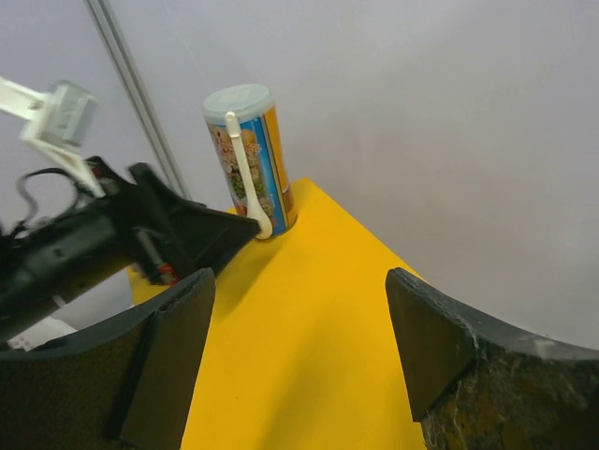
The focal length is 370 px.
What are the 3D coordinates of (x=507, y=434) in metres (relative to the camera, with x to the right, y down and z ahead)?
(0.038, 0.038, 0.067)

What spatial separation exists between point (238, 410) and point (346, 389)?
78 millimetres

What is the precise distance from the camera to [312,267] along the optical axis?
35.0 cm

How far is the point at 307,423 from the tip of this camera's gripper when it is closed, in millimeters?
145

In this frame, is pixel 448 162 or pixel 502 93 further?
pixel 448 162

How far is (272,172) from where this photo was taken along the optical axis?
0.347m

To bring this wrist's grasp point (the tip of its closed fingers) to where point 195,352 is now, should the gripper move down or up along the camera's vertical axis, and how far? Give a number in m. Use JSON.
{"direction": "down", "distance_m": 0.022}

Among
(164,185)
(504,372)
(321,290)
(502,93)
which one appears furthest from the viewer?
(502,93)

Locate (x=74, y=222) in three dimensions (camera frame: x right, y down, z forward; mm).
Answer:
(-161, -5, 256)

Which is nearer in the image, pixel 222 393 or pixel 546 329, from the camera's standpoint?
pixel 222 393

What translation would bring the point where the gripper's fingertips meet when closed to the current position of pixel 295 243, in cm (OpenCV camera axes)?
(-0.7, -0.4, 23.1)

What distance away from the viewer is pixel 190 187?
909 mm

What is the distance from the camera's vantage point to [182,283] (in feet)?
0.406

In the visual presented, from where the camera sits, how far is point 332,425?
0.239m

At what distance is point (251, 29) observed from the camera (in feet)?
1.779

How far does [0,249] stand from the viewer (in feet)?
0.763

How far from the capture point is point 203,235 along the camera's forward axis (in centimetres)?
28.0

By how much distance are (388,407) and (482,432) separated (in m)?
0.187

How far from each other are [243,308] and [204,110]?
7.00 inches

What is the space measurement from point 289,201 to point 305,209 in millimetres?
42

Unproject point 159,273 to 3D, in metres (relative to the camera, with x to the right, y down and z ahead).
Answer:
(-0.109, 0.033, 0.278)

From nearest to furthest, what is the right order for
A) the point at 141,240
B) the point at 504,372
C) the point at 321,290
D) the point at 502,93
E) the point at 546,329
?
the point at 504,372 < the point at 141,240 < the point at 321,290 < the point at 502,93 < the point at 546,329

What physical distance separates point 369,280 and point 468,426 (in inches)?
9.84

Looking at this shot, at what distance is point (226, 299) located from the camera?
13.26 inches

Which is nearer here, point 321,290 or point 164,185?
point 164,185

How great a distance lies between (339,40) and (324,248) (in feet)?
0.971

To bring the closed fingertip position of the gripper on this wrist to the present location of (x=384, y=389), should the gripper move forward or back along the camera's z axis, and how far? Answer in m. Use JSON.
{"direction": "forward", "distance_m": 0.102}
